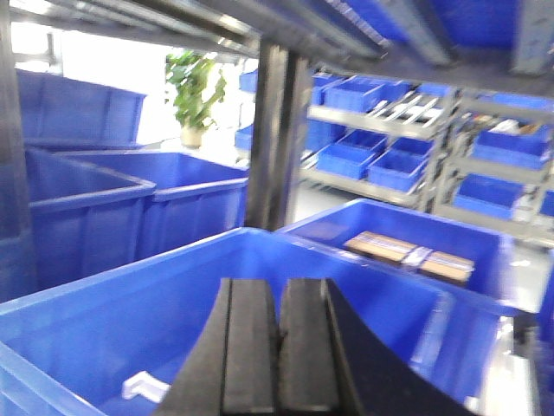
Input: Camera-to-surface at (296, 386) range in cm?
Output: That's 7.9 cm.
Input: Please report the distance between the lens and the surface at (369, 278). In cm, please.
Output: 60.4 cm from the camera.
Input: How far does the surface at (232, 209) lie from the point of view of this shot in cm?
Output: 100.9 cm.
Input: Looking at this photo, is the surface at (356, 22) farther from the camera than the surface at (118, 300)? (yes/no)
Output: yes
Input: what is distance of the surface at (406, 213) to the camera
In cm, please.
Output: Approximately 103.5 cm.
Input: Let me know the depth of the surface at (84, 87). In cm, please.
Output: The surface at (84, 87) sits about 112.3 cm away.
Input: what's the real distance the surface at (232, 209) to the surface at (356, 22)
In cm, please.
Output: 48.6 cm
